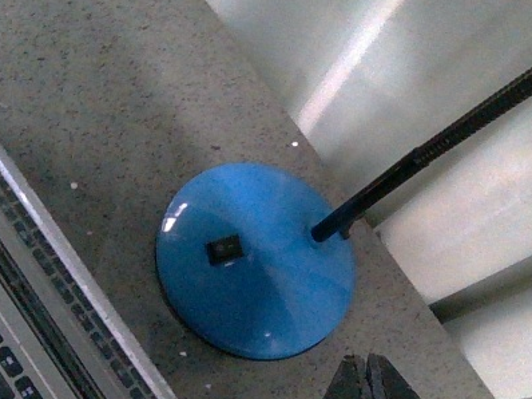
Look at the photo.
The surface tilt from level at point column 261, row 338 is 20 degrees.
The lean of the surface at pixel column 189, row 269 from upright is 69 degrees.
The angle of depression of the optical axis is 53 degrees.
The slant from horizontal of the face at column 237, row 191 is 18 degrees.
